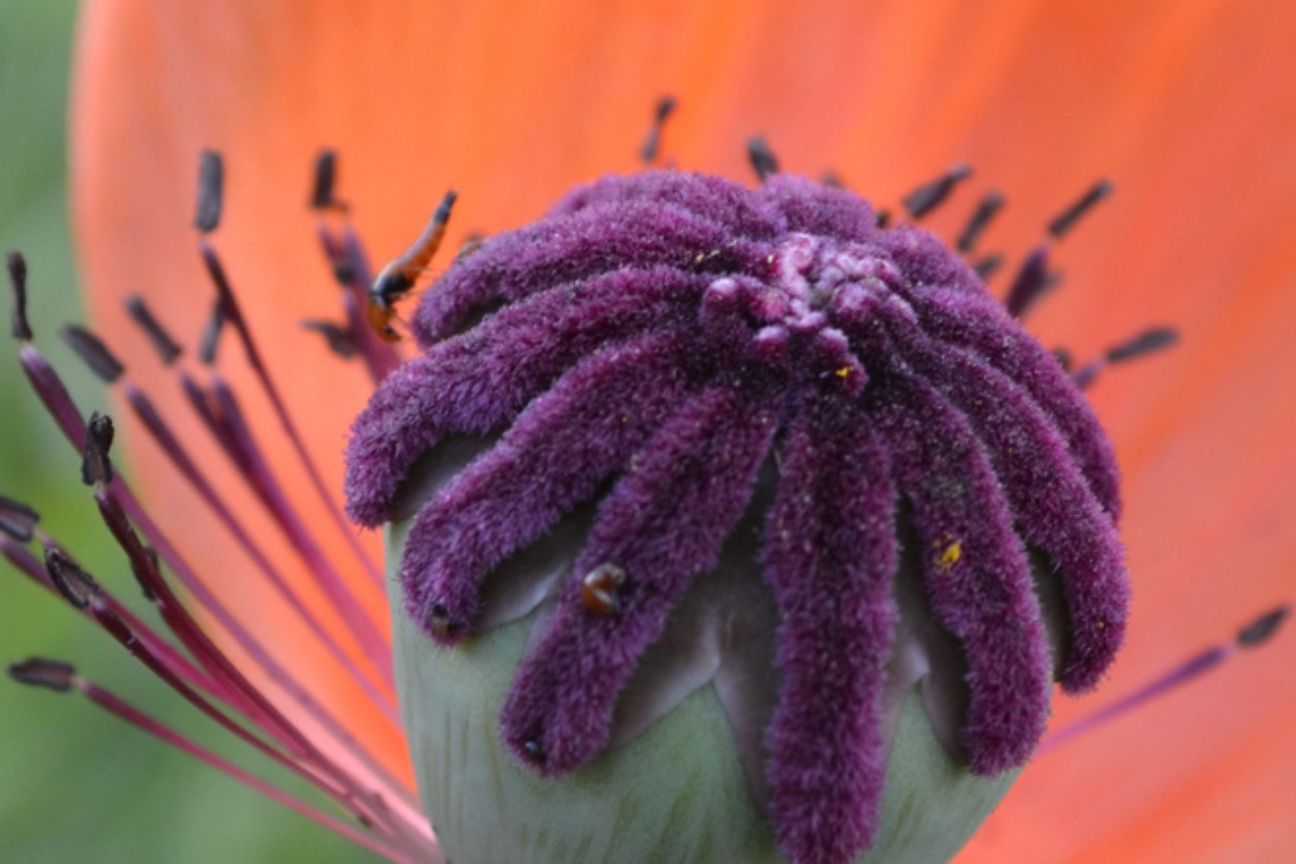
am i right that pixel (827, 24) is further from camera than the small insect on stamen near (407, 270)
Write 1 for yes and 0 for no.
1
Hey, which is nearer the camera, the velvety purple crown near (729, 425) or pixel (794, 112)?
The velvety purple crown near (729, 425), it seems.
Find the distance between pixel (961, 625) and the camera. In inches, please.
Roughly 3.9 in from the viewpoint.
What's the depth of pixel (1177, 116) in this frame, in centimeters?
14.1 cm, roughly.
